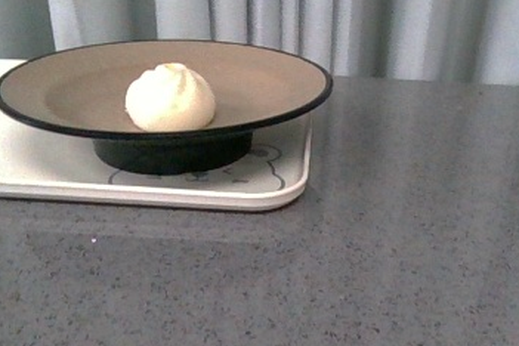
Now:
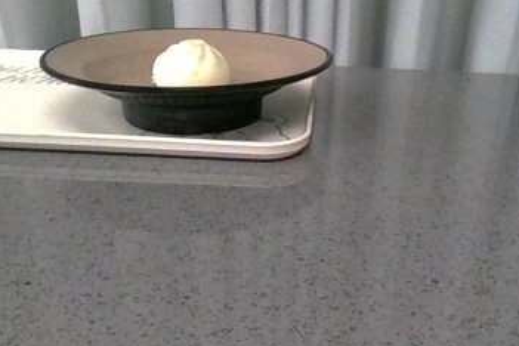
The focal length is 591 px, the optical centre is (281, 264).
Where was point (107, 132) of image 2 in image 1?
[77, 176]
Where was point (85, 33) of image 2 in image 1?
[56, 39]
